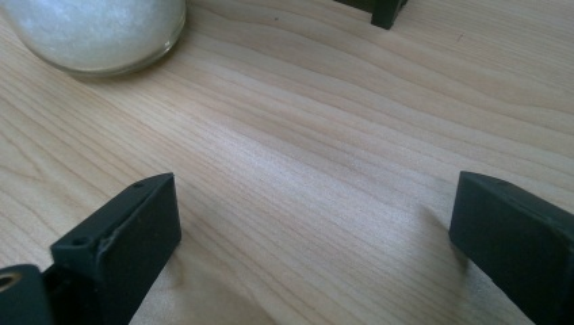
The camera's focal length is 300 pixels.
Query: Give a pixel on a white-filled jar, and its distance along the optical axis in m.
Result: (x=95, y=31), 0.09 metres
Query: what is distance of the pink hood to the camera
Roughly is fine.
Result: I don't see any pink hood in this image.
